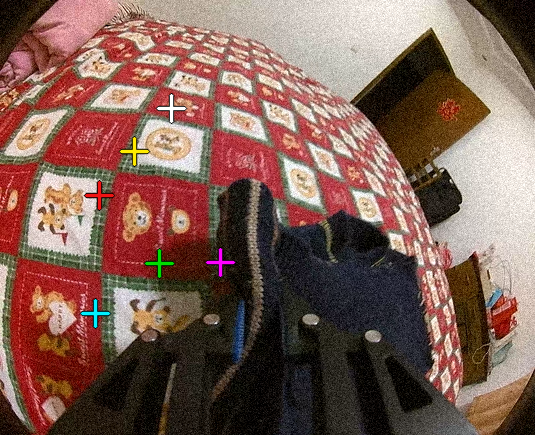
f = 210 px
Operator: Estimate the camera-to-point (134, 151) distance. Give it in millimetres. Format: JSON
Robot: {"value_mm": 165}
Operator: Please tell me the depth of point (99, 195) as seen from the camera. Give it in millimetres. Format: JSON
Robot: {"value_mm": 133}
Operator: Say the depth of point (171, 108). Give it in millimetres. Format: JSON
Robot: {"value_mm": 217}
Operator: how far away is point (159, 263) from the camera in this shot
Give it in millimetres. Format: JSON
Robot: {"value_mm": 145}
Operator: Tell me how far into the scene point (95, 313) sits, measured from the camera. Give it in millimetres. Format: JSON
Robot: {"value_mm": 101}
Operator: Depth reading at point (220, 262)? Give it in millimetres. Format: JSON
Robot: {"value_mm": 173}
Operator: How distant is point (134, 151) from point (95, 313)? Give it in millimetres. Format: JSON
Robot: {"value_mm": 153}
